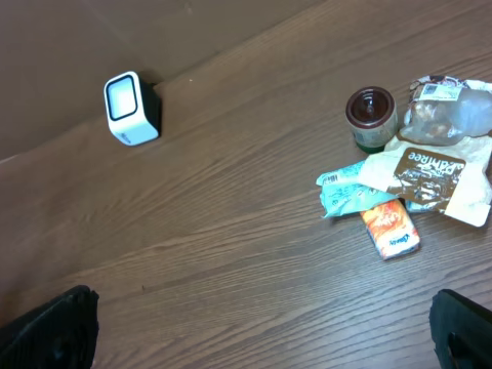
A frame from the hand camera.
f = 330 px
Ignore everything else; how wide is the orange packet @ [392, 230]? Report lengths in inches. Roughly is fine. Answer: 2 inches or so.
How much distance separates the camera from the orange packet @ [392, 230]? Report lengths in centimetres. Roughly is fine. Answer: Maybe 43 centimetres.
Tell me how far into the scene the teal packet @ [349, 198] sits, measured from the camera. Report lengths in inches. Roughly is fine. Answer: It's 18 inches away.
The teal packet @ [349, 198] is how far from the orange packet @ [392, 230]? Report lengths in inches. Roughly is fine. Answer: The distance is about 3 inches.
